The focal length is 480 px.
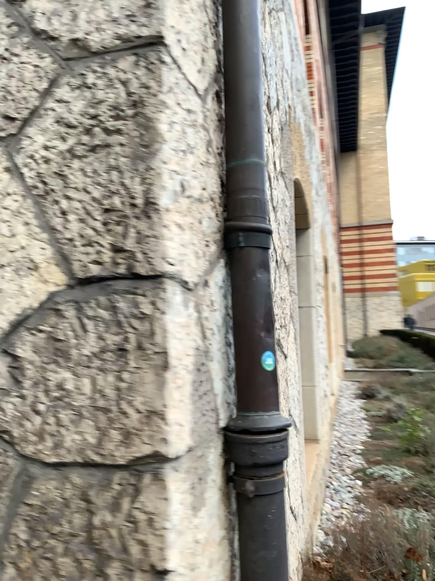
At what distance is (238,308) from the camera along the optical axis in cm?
113

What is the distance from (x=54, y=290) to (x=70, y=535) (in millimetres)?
425

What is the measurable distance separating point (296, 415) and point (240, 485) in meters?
1.56

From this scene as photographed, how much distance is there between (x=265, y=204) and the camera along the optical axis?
1172 millimetres

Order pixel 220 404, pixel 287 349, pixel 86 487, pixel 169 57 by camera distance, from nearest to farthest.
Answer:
pixel 86 487 < pixel 169 57 < pixel 220 404 < pixel 287 349

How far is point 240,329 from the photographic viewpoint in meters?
1.13

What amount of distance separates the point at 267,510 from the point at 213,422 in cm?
23

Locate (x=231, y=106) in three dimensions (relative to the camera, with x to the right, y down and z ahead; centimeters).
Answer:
(4, -44, 120)

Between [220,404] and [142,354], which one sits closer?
[142,354]

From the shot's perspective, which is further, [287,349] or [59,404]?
[287,349]

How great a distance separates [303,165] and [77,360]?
318 centimetres

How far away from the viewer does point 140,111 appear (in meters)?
0.88

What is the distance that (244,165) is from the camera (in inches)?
45.5

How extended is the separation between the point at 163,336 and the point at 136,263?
13 cm

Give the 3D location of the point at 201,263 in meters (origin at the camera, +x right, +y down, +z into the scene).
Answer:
(-0.03, -0.04, 1.02)

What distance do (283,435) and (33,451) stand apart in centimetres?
51

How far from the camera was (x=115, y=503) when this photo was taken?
82 centimetres

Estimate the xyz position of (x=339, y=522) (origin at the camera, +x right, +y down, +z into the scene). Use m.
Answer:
(0.61, 1.18, 2.40)

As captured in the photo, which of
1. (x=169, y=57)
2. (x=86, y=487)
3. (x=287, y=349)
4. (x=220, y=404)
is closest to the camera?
(x=86, y=487)

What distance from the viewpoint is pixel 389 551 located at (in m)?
2.06

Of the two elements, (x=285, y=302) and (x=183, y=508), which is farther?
(x=285, y=302)

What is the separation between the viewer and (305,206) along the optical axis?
373cm

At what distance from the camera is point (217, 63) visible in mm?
1294
